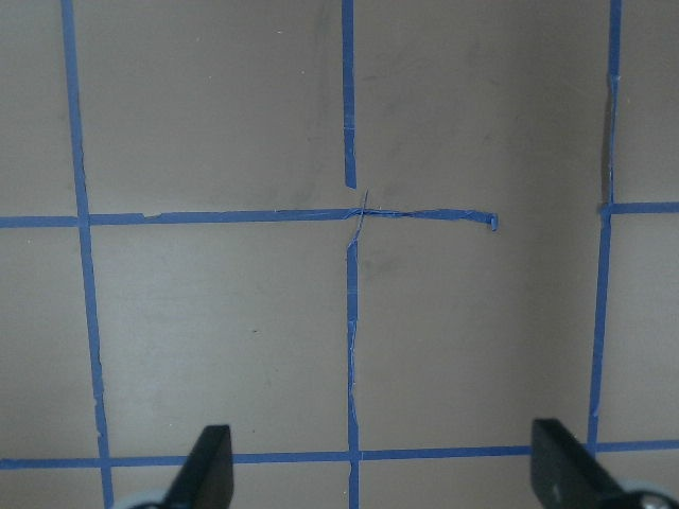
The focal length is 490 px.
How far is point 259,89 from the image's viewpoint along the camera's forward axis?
0.435 metres

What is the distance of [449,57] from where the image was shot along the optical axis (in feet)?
1.423

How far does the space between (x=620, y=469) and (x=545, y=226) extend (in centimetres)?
26.5

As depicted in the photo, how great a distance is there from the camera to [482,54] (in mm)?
434

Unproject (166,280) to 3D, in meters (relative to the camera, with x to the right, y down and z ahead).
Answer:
(-0.163, 0.023, 0.460)

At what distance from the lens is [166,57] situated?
16.90 inches

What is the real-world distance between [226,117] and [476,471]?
42.0cm

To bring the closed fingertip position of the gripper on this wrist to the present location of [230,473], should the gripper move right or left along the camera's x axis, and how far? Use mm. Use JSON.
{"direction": "left", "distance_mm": 44}

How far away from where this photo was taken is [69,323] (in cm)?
46.5

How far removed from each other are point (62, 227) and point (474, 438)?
44.3cm

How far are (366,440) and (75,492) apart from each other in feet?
0.973

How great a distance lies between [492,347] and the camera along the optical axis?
476 mm

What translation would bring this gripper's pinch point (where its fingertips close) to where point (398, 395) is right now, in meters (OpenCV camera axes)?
(0.044, 0.078, 0.321)

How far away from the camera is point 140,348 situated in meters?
0.470

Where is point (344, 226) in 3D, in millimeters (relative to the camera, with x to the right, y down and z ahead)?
(3, -28, 455)

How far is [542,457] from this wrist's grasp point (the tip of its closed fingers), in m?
0.050

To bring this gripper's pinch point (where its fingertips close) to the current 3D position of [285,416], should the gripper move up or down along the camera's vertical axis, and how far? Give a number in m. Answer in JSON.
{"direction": "down", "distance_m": 0.099}

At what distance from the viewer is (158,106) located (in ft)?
1.429

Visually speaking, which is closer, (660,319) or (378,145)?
(378,145)

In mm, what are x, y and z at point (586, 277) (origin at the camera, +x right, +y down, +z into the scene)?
(233, 20, 467)

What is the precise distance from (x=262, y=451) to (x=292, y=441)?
3.1 centimetres

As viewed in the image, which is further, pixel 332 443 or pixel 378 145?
pixel 332 443

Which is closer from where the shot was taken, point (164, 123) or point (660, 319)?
point (164, 123)

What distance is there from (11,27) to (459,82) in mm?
394

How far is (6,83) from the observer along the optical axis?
16.93 inches
